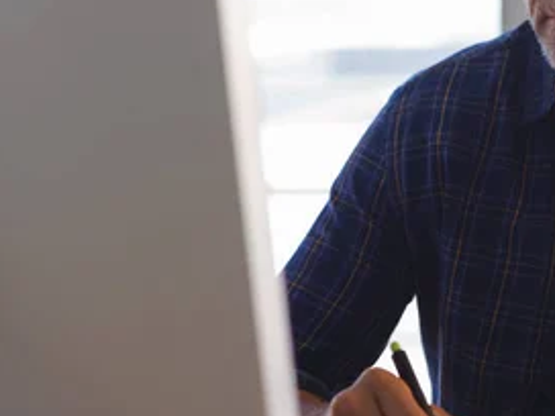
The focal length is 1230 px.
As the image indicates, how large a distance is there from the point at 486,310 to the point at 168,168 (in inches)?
38.3

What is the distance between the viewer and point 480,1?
281 centimetres

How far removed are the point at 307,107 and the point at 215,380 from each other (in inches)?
107

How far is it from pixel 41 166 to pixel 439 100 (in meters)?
1.03

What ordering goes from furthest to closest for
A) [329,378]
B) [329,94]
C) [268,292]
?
[329,94]
[329,378]
[268,292]

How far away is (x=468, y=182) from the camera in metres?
1.57

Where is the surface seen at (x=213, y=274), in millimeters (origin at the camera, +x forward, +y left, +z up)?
(595, 31, -32)

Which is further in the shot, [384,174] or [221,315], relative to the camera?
[384,174]

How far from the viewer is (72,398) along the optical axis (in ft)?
2.20

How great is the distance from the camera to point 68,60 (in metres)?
0.64

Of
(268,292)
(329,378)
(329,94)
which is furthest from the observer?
(329,94)

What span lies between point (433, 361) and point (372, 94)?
164 cm

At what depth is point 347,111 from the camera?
3.28m

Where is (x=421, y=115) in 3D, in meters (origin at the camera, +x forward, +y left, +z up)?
(1.62, -0.19, 0.12)

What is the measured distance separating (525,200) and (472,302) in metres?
0.15

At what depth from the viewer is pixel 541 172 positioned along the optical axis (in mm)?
1546

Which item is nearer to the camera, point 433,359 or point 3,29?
point 3,29

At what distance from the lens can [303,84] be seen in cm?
325

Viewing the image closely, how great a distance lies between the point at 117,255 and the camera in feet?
2.08

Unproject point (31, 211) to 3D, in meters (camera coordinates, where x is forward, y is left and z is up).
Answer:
(0.66, 0.13, 0.00)

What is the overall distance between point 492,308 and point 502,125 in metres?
0.24

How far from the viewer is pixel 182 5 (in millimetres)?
589

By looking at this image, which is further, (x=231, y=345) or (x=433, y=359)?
(x=433, y=359)
